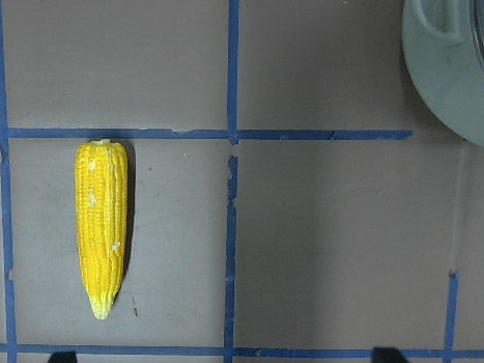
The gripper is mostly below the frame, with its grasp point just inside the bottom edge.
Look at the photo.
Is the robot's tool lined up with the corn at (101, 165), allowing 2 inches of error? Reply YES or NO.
NO.
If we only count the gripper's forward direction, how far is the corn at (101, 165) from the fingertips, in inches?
12 inches.
